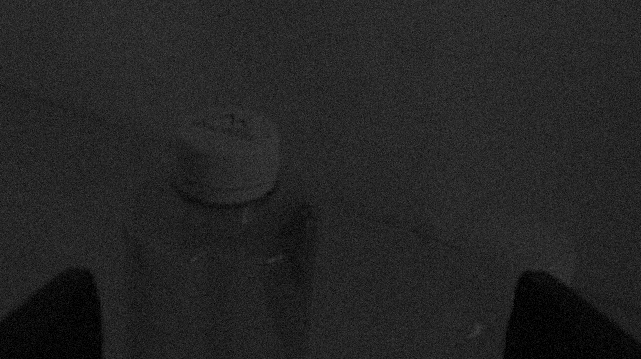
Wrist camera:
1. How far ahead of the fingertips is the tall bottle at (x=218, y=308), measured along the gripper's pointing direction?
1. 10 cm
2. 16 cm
1
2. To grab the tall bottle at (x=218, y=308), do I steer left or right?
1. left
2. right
1
